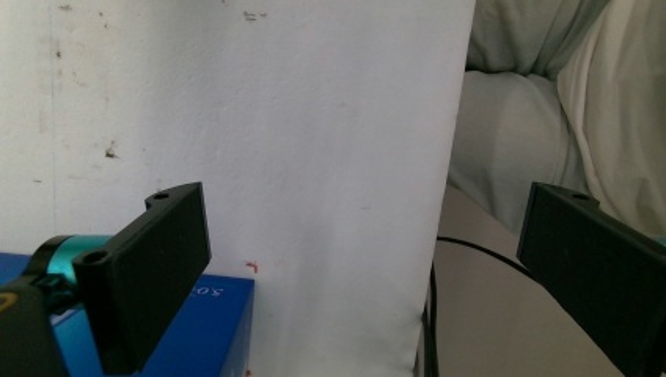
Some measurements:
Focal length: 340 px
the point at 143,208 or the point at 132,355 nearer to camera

point at 132,355

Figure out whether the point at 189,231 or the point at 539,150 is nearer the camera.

point at 189,231

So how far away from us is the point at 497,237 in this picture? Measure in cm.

100.2

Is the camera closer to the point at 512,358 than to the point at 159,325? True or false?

False.

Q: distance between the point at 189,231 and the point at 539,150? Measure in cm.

39.9

